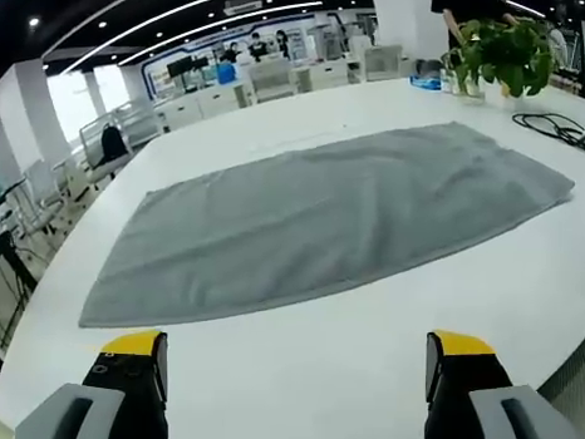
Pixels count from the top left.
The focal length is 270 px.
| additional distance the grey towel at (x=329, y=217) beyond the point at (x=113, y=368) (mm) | 249 |
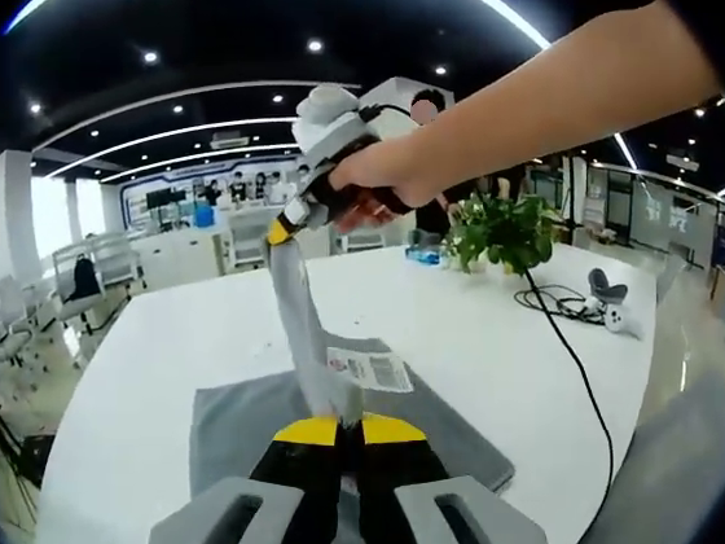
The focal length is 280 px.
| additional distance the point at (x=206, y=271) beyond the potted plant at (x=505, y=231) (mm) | 1631 |
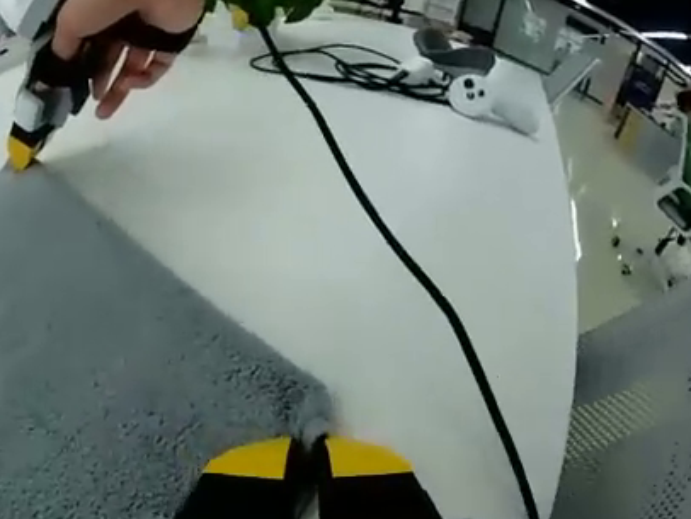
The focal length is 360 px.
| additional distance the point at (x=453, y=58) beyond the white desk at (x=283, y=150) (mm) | 257 |
